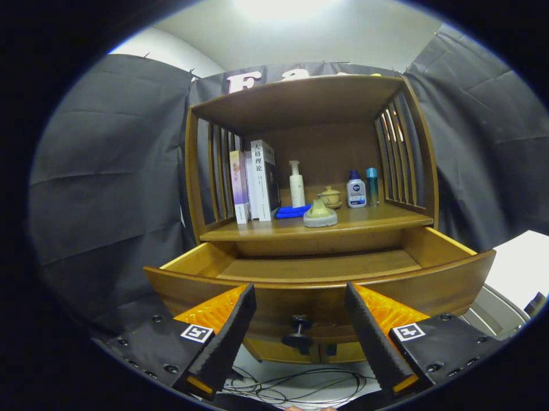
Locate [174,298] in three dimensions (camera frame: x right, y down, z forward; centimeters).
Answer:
(-15.1, 14.8, 20.9)

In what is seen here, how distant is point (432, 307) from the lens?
0.392ft

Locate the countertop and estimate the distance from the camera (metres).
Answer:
(378,220), 0.357 metres

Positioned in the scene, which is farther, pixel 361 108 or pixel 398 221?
pixel 361 108

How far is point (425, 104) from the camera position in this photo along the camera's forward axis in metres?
0.87

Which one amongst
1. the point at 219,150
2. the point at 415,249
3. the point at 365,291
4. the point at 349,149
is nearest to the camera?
the point at 365,291

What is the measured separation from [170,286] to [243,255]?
1.078ft

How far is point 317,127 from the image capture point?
0.65 m

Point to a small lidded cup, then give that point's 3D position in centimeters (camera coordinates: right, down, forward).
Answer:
(330, 197), at (17.6, -3.1, 57.6)

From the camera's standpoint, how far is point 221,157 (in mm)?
552

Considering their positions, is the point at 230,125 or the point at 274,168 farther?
the point at 274,168

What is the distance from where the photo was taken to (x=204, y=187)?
94.1 centimetres

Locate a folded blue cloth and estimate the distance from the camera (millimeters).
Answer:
(293, 210), 538 millimeters

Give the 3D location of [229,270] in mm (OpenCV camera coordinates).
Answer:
(-123, 191, 449)

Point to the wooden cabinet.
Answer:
(310, 102)

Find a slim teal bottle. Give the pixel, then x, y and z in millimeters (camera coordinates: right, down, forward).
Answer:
(372, 186), at (312, -74, 541)

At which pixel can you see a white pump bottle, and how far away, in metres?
[297, 183], 0.593 metres

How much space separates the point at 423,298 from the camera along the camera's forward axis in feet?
0.40

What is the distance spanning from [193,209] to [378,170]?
623 millimetres

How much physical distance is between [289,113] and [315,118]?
11.0 centimetres

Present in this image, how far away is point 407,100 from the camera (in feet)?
0.93

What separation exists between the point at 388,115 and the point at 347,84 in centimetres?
22.0

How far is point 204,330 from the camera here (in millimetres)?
67
